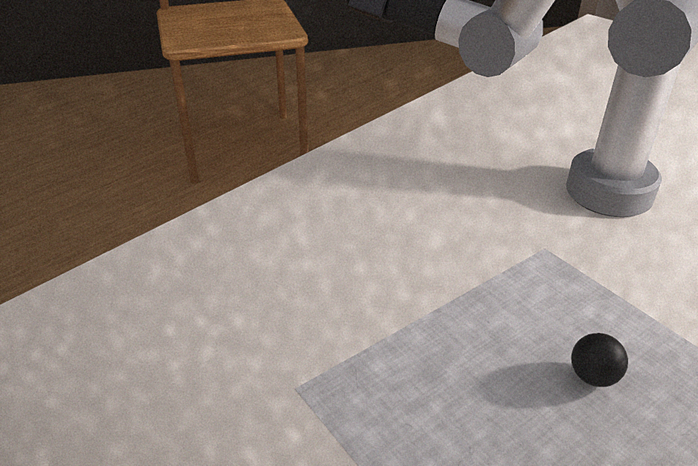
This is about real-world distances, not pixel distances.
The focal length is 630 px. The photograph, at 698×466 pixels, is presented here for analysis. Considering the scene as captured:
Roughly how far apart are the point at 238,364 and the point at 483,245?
26.4cm

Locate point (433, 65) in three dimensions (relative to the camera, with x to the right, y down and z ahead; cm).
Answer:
(39.1, -77.5, 292.7)

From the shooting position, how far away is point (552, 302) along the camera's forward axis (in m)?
0.553

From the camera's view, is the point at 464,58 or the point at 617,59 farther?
the point at 464,58

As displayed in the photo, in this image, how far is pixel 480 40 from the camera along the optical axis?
2.288 feet

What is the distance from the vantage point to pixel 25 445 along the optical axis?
43.8cm

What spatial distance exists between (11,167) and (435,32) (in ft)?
6.388

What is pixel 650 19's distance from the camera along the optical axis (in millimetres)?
542

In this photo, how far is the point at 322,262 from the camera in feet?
1.949

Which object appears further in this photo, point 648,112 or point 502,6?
point 502,6

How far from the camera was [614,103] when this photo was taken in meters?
0.612

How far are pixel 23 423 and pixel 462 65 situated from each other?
273.8cm

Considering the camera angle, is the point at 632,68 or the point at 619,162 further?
the point at 619,162

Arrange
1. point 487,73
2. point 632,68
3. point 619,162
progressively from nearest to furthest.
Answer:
point 632,68, point 619,162, point 487,73

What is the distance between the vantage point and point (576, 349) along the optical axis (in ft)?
1.553

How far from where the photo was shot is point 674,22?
1.747 feet

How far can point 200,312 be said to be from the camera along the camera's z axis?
0.541 m

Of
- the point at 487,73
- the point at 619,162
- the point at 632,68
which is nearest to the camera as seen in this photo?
the point at 632,68

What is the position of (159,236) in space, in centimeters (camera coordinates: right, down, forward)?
(-18.7, 0.3, 62.4)

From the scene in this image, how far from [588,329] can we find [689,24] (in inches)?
10.51

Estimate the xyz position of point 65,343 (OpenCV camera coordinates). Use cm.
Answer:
(-23.0, 8.9, 51.2)

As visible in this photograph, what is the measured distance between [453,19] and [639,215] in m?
0.293

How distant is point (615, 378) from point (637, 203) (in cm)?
24.6
